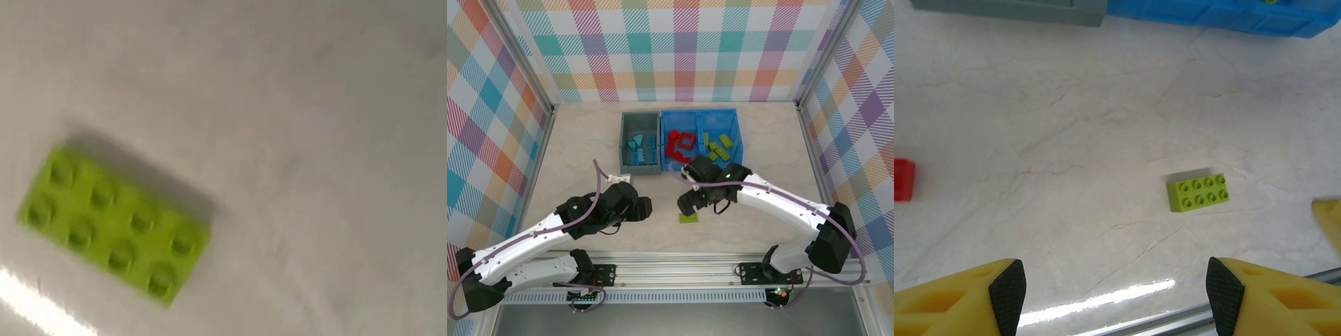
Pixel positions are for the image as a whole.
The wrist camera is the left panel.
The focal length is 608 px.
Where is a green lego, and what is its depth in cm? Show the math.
Location: (115, 224)
Opposite edges: (37, 176), (193, 267)
Span in pixels = √((193 - 37)² + (267 - 176)²) = 181 px
Physical span ≈ 6.3 cm
Distance = focal length · physical span / span in pixels = 608 · 6.3 / 181 = 21.2 cm
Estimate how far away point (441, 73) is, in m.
0.21
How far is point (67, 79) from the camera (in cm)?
22.7
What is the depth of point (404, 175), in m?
0.22
